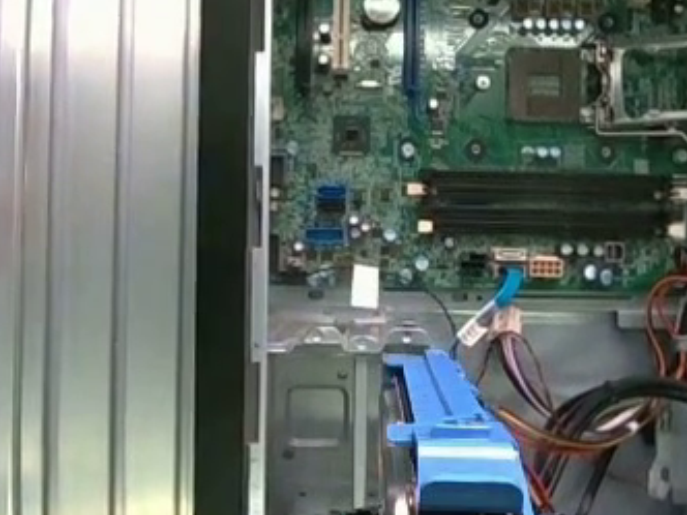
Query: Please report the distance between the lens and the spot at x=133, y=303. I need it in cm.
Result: 49.1 cm.
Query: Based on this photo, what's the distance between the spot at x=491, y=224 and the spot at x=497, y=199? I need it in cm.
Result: 1.4 cm.
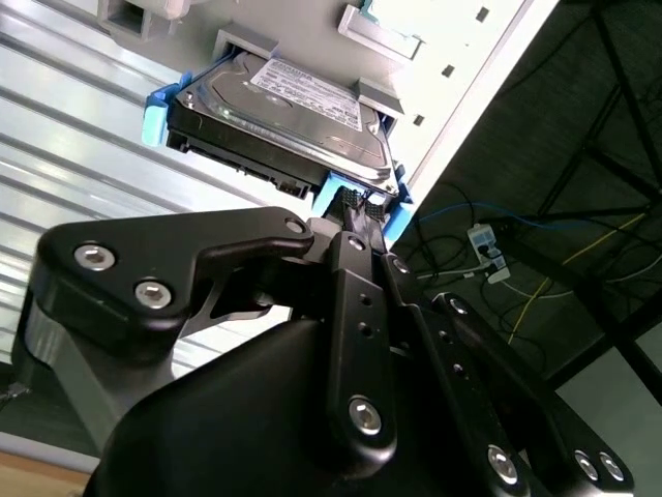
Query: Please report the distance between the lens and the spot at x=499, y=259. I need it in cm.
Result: 132.5 cm.
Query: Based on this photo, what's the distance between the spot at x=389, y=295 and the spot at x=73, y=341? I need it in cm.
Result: 7.6 cm.
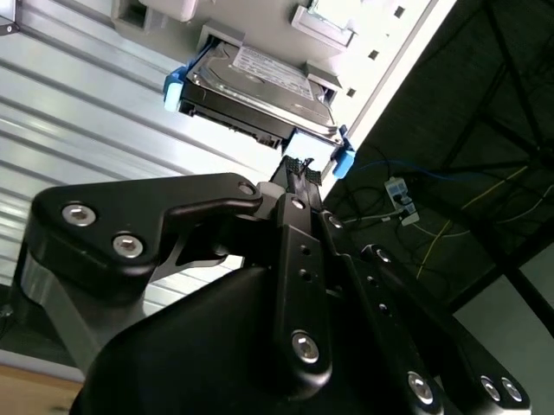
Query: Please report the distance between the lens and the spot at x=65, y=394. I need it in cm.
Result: 88.8 cm.
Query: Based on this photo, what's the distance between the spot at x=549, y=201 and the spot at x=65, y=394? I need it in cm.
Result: 180.2 cm.
